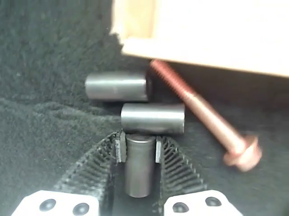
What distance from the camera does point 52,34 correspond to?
0.442 ft

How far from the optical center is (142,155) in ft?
0.382

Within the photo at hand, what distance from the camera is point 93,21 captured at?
0.415 feet

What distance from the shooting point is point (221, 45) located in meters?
0.114

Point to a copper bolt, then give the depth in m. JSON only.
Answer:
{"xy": [198, 113], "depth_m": 0.120}

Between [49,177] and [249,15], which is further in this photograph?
[49,177]

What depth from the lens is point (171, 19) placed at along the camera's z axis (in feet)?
0.393

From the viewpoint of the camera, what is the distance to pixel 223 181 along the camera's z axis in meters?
0.133

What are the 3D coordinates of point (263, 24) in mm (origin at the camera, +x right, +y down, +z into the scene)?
(63, -42, 107)

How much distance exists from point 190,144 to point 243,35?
0.071 metres

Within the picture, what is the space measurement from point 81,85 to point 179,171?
3.30 inches

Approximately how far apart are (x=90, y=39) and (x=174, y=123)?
0.242 feet

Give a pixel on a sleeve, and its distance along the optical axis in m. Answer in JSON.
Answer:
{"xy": [137, 176], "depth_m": 0.121}

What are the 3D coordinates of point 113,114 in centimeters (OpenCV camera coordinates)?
(-1.9, 0.6, 13.6)

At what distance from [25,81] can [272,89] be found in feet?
0.519

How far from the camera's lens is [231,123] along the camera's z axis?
0.123 meters

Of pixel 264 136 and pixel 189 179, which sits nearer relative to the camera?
pixel 189 179

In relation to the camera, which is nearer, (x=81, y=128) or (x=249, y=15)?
(x=249, y=15)

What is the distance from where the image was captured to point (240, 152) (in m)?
0.114
